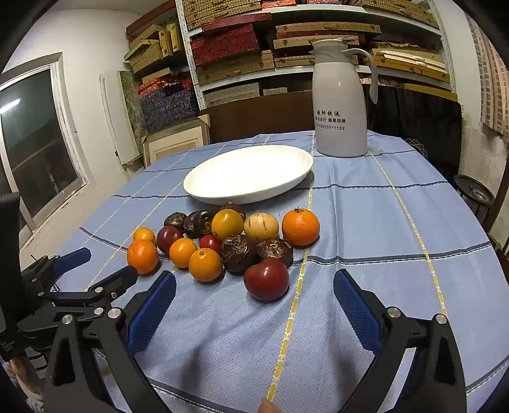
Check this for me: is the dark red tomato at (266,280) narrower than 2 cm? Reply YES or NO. NO
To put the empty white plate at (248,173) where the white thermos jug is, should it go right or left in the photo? right
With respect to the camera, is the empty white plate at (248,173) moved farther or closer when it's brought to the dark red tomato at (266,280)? closer
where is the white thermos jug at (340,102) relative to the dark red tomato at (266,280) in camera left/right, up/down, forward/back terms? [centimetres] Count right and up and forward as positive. (+17.9, +30.6, +19.2)
